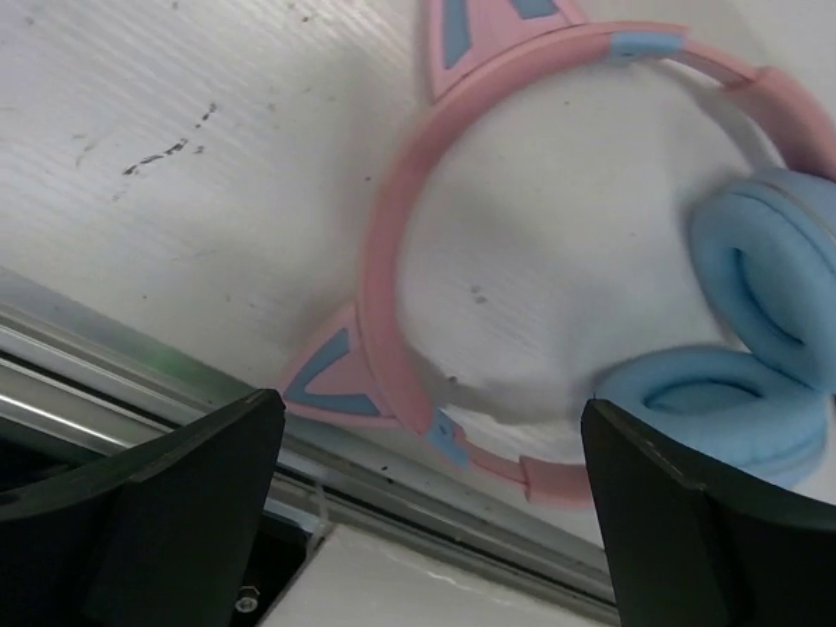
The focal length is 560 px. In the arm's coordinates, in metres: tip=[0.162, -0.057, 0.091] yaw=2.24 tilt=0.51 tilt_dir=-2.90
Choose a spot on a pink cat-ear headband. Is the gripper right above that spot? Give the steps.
Pink cat-ear headband: at (355, 376)
Where the gripper would land: (399, 323)
Gap right in the image ≈ -0.017 m
Gap up in the image ≈ -0.018 m
Image right, in the arm's axes = (cos(yaw), sin(yaw)) = (cos(2.24), sin(2.24)) = (-0.620, 0.784)
Image up, in the arm's axes = (-sin(yaw), cos(yaw)) = (-0.784, -0.620)
Move = gap right × image right + gap up × image up = -0.017 × (-0.620, 0.784) + (-0.018) × (-0.784, -0.620) = (0.025, -0.002) m
Goal = tip + move = (0.162, -0.057) + (0.025, -0.002) = (0.187, -0.059) m
Length of the move = √(0.025² + (-0.002)²) = 0.025 m
Lined up (within 0.02 m)? 0.025 ≥ 0.02, so no
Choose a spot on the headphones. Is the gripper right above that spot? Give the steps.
Headphones: at (797, 247)
Where the gripper would land: (399, 323)
Gap right in the image ≈ 0.126 m
Gap up in the image ≈ 0.033 m
Image right, in the arm's axes = (cos(yaw), sin(yaw)) = (cos(2.24), sin(2.24)) = (-0.620, 0.784)
Image up, in the arm's axes = (-sin(yaw), cos(yaw)) = (-0.784, -0.620)
Move = gap right × image right + gap up × image up = 0.126 × (-0.620, 0.784) + 0.033 × (-0.784, -0.620) = (-0.104, 0.078) m
Goal = tip + move = (0.162, -0.057) + (-0.104, 0.078) = (0.058, 0.021) m
Length of the move = √((-0.104)² + 0.078²) = 0.130 m
Lined up (within 0.02 m)? 0.130 ≥ 0.02, so no
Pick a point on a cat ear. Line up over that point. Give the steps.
Cat ear: at (471, 31)
Where the gripper would land: (399, 323)
Gap right in the image ≈ 0.025 m
Gap up in the image ≈ 0.094 m
Image right, in the arm's axes = (cos(yaw), sin(yaw)) = (cos(2.24), sin(2.24)) = (-0.620, 0.784)
Image up, in the arm's axes = (-sin(yaw), cos(yaw)) = (-0.784, -0.620)
Move = gap right × image right + gap up × image up = 0.025 × (-0.620, 0.784) + 0.094 × (-0.784, -0.620) = (-0.089, -0.039) m
Goal = tip + move = (0.162, -0.057) + (-0.089, -0.039) = (0.073, -0.096) m
Length of the move = √((-0.089)² + (-0.039)²) = 0.097 m
Lined up already (within 0.02 m)? 0.097 ≥ 0.02, so no
